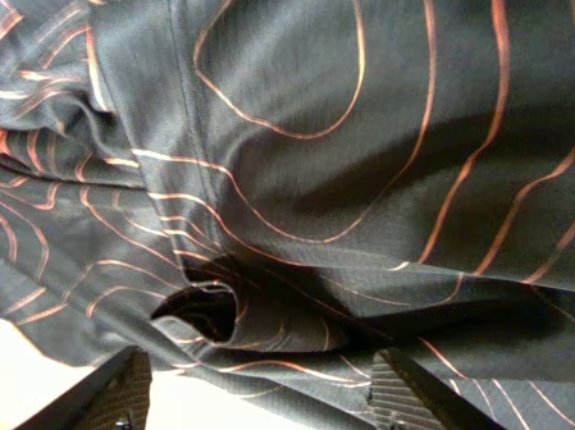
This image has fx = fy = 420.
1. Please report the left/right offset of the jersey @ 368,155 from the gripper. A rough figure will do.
26mm right
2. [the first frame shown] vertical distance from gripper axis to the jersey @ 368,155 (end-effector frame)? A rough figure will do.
43mm up
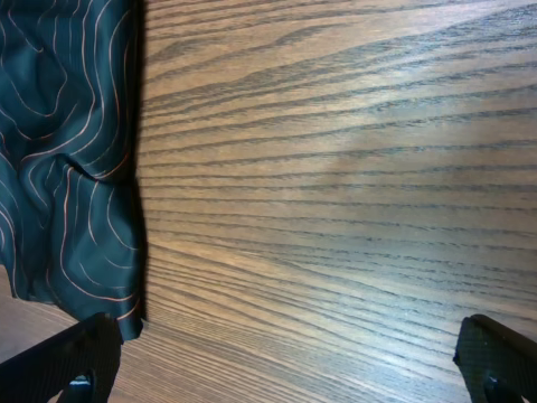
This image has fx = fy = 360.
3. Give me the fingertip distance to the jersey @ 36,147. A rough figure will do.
249mm
